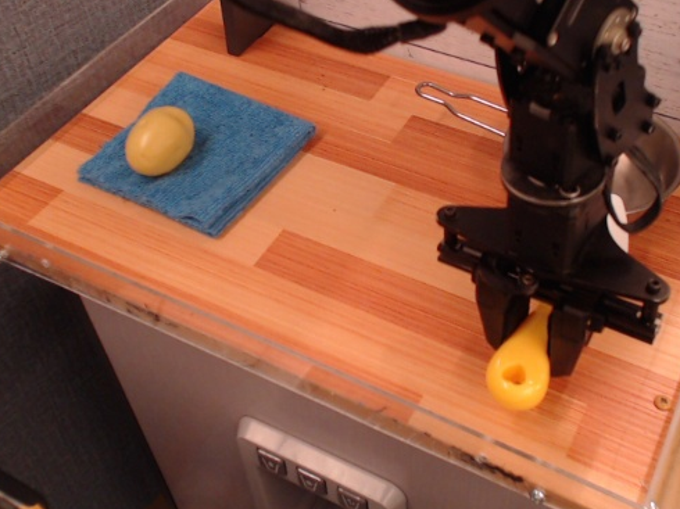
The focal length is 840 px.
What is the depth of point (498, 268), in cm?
36.6
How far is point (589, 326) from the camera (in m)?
0.351
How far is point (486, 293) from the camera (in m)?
0.371
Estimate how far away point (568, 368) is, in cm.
37.4
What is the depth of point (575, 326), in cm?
35.2
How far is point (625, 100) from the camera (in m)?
0.292
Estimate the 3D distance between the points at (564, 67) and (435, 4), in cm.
6.3
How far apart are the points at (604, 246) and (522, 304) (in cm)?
6.2
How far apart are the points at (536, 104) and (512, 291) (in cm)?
11.1
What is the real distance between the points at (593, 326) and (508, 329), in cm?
4.8
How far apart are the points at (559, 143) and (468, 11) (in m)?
0.085
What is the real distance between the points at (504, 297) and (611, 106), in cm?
11.6
